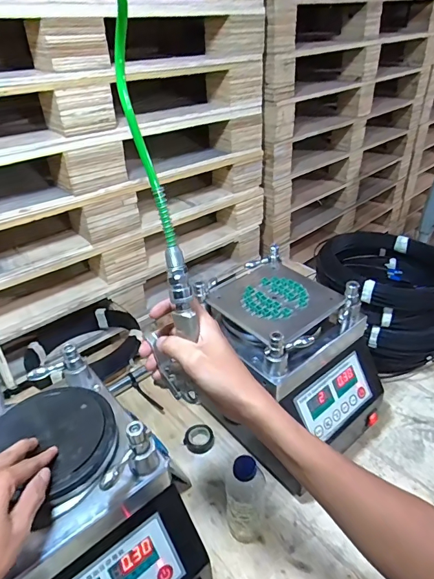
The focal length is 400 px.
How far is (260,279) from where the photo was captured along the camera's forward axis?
0.707m

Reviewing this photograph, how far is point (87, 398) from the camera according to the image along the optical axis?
1.689 feet

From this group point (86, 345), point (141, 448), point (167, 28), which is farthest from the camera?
point (167, 28)

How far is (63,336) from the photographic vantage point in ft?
3.445

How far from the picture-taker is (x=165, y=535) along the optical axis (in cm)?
48.1

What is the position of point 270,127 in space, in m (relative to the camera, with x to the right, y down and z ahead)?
(0.160, -0.480, 1.191)

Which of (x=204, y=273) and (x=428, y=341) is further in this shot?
(x=204, y=273)

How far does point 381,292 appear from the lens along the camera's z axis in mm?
757

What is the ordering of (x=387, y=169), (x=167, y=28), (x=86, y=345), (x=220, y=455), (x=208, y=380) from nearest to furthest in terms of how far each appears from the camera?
(x=208, y=380) < (x=220, y=455) < (x=86, y=345) < (x=167, y=28) < (x=387, y=169)

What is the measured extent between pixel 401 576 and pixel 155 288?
3.434ft

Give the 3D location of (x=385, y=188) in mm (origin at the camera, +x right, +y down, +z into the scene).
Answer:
(804, -482, 1892)

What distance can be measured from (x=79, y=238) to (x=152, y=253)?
0.257 metres

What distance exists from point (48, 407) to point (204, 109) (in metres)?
0.879

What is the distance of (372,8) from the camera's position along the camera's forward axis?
1239 millimetres

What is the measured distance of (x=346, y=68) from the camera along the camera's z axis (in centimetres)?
138.9

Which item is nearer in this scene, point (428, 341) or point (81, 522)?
point (81, 522)

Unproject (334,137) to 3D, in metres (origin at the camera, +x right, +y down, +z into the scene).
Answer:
(0.463, -0.596, 1.563)

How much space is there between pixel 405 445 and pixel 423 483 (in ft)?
0.239

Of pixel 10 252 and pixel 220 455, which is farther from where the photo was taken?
pixel 10 252

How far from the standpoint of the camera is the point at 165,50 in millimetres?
1380

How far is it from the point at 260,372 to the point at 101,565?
0.964ft

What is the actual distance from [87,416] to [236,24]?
37.42 inches

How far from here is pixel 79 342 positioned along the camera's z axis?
41.73 inches
